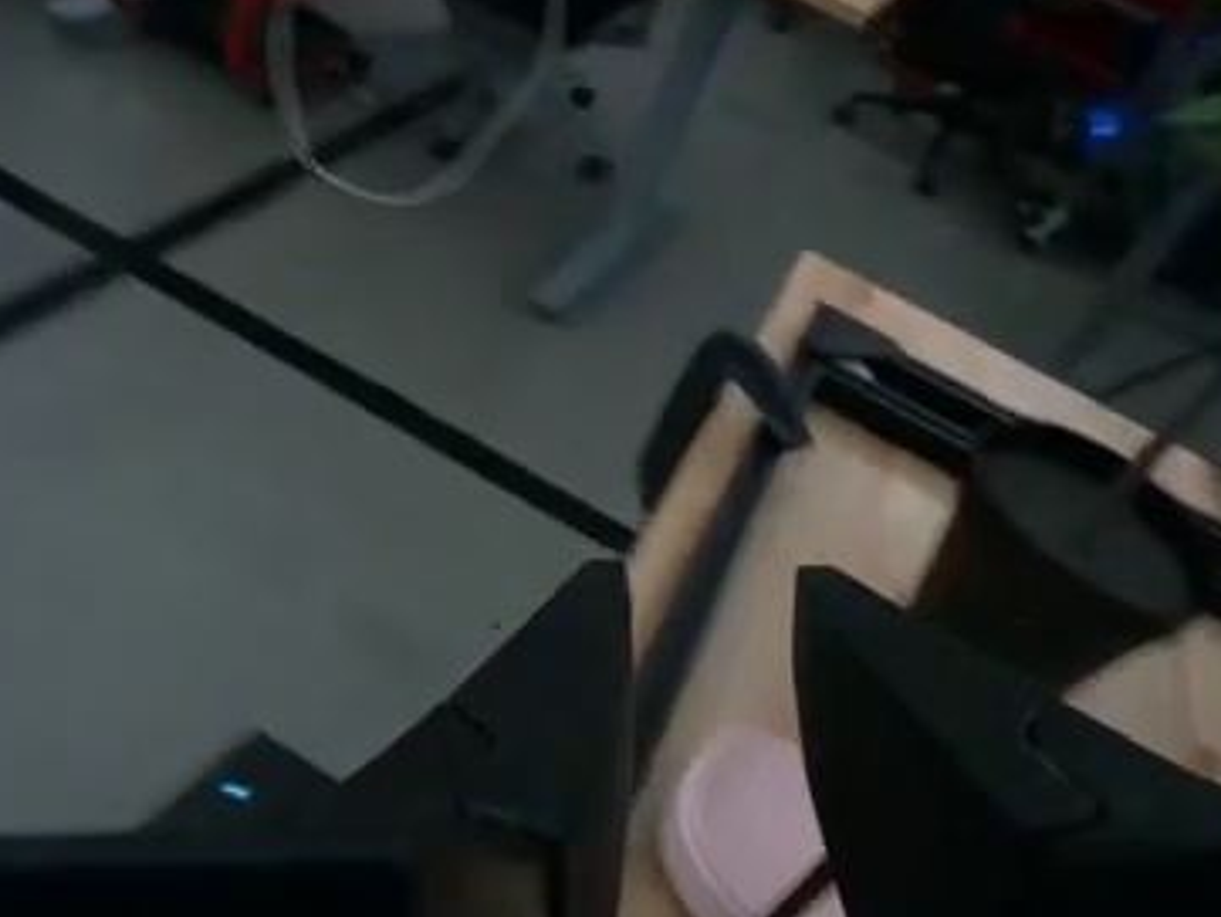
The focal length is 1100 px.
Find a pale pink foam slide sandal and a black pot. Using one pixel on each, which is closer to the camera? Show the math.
Pale pink foam slide sandal: pixel (739, 827), depth ≈ 37.5 cm
Black pot: pixel (1063, 593), depth ≈ 45.6 cm
Depths: 37.5 < 45.6
Closer to the camera: pale pink foam slide sandal
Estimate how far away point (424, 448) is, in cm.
183.4
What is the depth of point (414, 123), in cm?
267.6
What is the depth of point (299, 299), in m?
2.007
